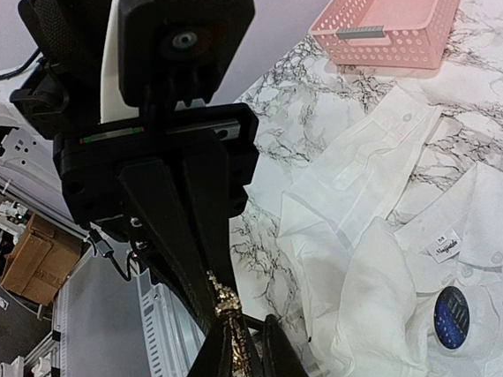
Leaving out the nearer of the dark blue round tag seen at (451, 319) and the small label seen at (446, 247) to the camera, is the small label seen at (446, 247) the one left?
Answer:
Yes.
If someone crossed the dark blue round tag seen at (451, 319) over to the gripper's opposite side, would it move right or left as seen by the camera?
Answer:
Left.
If the small label seen at (446, 247) is ranked as less distant from the camera than the dark blue round tag seen at (451, 319), is that ranking wrong or correct?
Answer:
Wrong.
